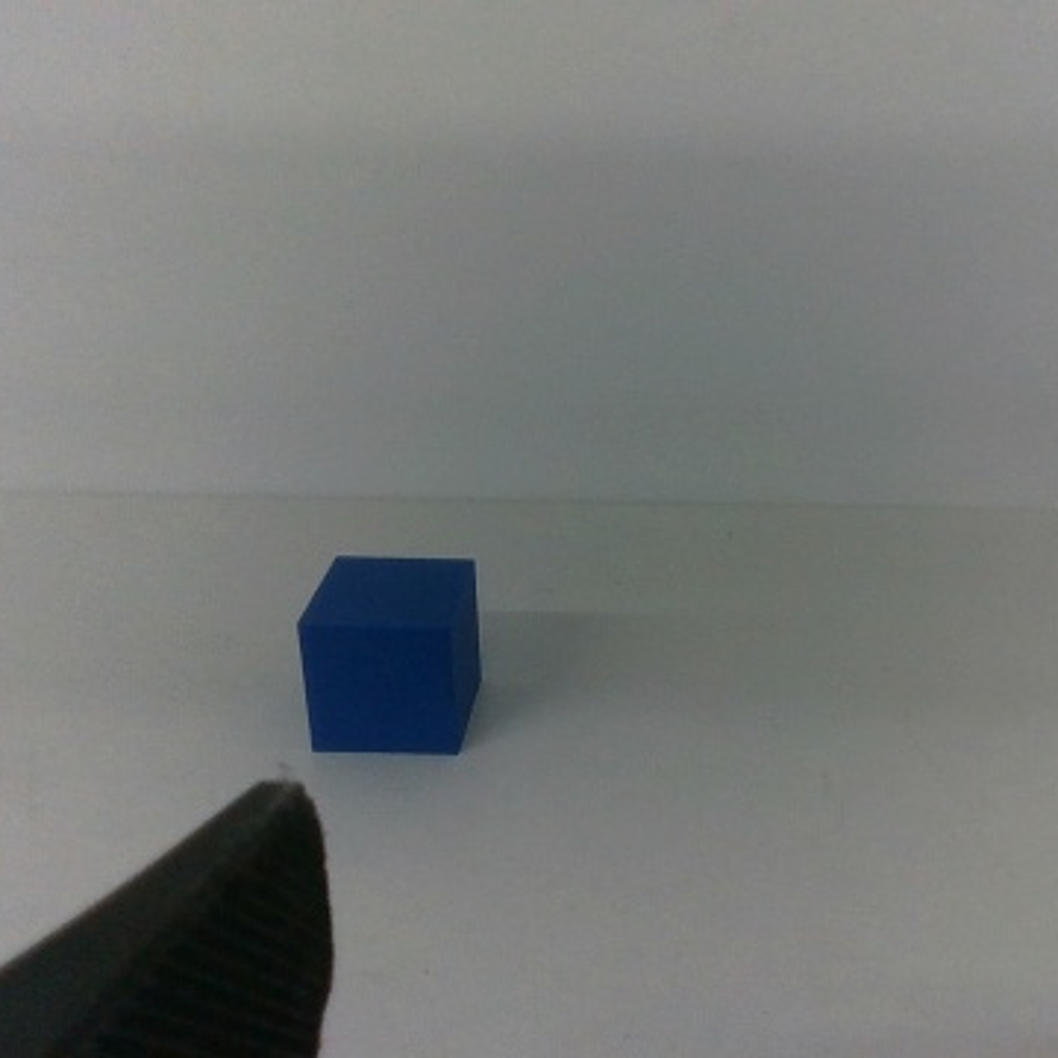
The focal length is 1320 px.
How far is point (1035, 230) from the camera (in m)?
0.60
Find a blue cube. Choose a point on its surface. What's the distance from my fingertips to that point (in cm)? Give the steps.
Where the fingertips would meet: at (727, 894), depth ~ 11.9 cm
Blue cube: at (386, 627), depth ~ 43.4 cm
Ahead = object depth - fingertip depth = 43.4 - 11.9 = 31.5 cm
Right of the fingertips ~ -9.2 cm
Down from the fingertips ~ -0.2 cm
Straight-line distance = sqrt(ahead**2 + right**2 + down**2) = sqrt(31.5**2 + (-9.2)**2 + (-0.2)**2) = 32.8 cm
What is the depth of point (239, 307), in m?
0.62
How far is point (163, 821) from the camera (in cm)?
42.3
